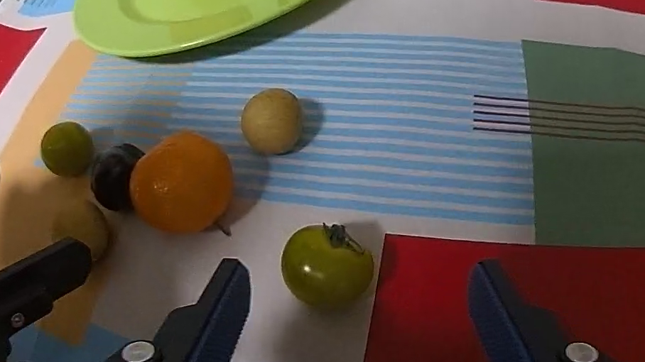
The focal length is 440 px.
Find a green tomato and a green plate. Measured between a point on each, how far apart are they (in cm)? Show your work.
Green tomato: at (326, 270), depth ≈ 12.8 cm
Green plate: at (137, 7), depth ≈ 25.6 cm
Difference across the image ≈ 19.1 cm
Depth difference = 25.6 - 12.8 = 12.8 cm
Total distance = √(difference across the image² + depth difference²) = √(19.1² + 12.8²) = 23.0 cm
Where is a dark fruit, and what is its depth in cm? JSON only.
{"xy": [113, 167], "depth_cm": 15.6}
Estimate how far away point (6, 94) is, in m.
0.24
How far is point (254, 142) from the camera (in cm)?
17.2
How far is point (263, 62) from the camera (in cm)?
21.5
